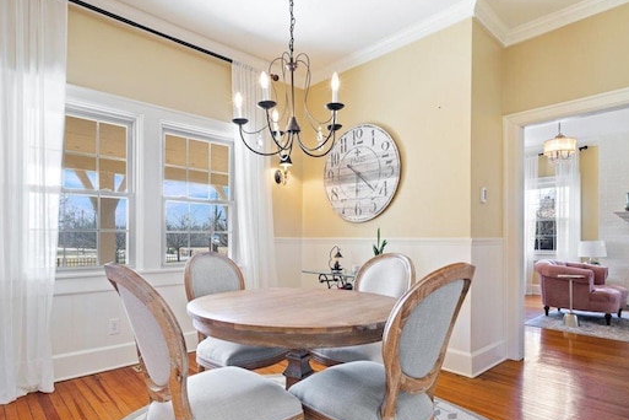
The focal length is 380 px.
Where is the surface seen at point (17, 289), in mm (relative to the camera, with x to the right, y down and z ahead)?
(-1997, 532, 2422)

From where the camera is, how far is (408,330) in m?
1.32

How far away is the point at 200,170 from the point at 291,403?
8.98ft

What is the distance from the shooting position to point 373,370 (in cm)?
169

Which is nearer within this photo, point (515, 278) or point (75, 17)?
point (75, 17)

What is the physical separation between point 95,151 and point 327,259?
8.12 ft

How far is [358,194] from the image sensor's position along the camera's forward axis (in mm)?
3872

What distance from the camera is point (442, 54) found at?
333cm

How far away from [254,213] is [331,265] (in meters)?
0.99

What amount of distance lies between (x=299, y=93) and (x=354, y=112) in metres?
0.92

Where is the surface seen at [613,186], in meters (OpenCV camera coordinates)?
(5.02, -0.39, 6.73)

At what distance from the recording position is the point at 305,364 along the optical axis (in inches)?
78.8

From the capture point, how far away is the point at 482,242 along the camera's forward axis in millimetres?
3200

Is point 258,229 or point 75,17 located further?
point 258,229

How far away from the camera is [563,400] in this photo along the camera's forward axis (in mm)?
2606

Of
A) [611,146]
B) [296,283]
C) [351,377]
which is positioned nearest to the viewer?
[351,377]

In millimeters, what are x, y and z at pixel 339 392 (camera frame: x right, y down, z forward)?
(95, 726, 1490)

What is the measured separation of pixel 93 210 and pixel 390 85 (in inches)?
112

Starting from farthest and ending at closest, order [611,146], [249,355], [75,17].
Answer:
1. [611,146]
2. [75,17]
3. [249,355]

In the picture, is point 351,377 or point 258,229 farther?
point 258,229

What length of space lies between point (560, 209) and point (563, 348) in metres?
4.25

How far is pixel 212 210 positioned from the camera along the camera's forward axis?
3.78 metres

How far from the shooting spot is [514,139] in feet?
11.6
